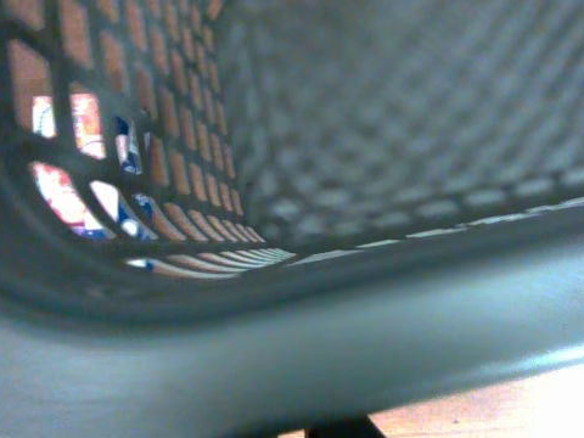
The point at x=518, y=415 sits 0.294 m from the camera.
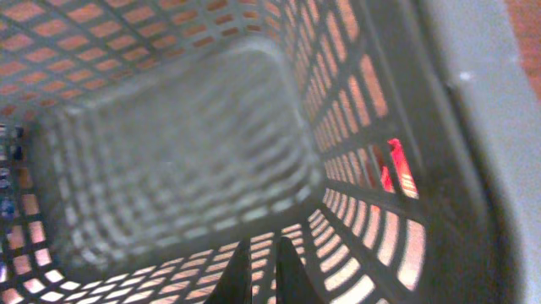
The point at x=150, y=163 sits 0.346 m from the camera.
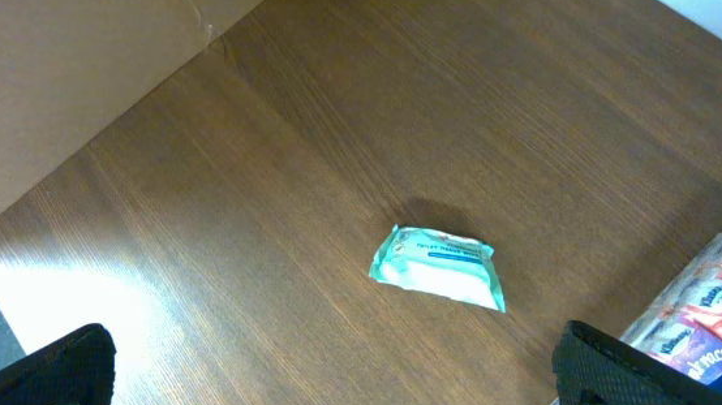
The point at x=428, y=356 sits 0.416 m from the camera.
